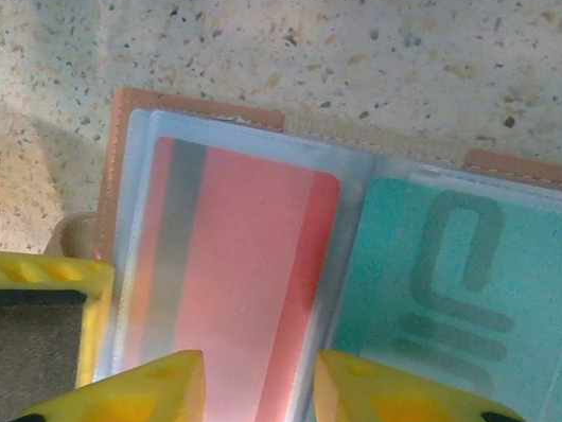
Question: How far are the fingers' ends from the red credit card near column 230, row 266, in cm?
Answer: about 2.7cm

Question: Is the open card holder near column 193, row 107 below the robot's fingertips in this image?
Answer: no

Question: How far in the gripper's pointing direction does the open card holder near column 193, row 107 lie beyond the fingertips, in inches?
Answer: about 2.1in

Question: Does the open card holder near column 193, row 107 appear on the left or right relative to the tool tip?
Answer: left

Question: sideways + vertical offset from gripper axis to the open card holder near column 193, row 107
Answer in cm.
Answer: left: 1.9cm / up: 4.7cm

